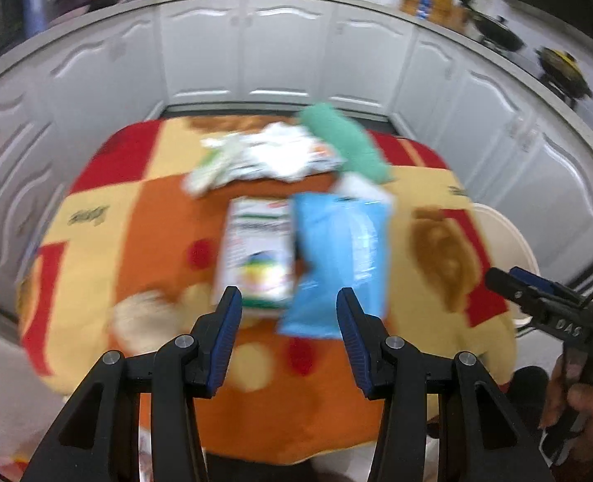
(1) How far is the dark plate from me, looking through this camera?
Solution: dark plate not found
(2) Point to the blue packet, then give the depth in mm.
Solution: (339,252), 199 millimeters
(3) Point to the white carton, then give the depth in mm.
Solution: (256,252), 197 millimeters
